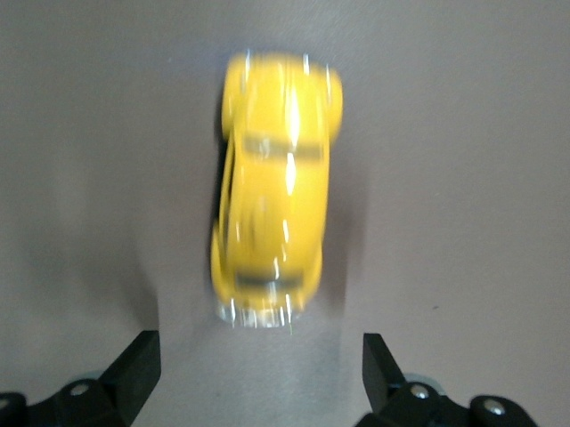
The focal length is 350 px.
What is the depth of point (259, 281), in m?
0.13
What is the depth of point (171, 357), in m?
0.16
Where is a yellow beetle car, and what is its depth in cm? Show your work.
Pixel: (273, 188)
Edge pixels: (220, 186), (327, 195)
Apparent span = sqrt((327 - 220)^2 + (195 - 186)^2) = 107 px
Real span ≈ 4.1 cm
Distance from the camera = focal length * real span / apparent span = 350 * 4.1 / 107 = 13.4 cm
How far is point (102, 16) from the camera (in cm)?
13.3
